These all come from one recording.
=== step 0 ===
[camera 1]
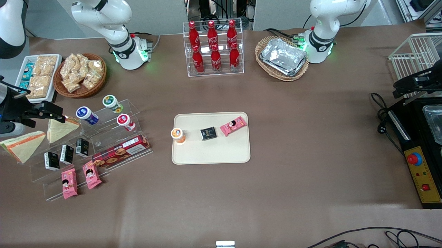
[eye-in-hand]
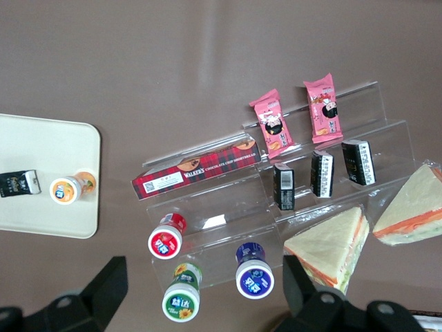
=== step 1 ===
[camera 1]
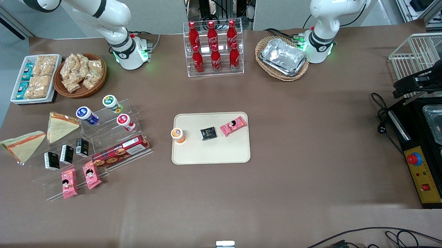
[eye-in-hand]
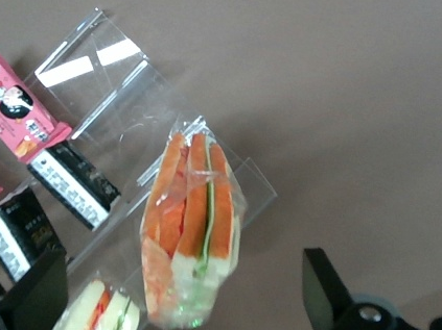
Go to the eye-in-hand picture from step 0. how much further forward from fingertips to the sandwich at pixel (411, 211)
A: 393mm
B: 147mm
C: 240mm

C

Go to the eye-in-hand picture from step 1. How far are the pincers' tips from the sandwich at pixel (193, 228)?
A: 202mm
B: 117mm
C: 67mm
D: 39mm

C

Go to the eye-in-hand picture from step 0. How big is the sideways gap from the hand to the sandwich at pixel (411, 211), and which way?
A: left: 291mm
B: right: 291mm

B

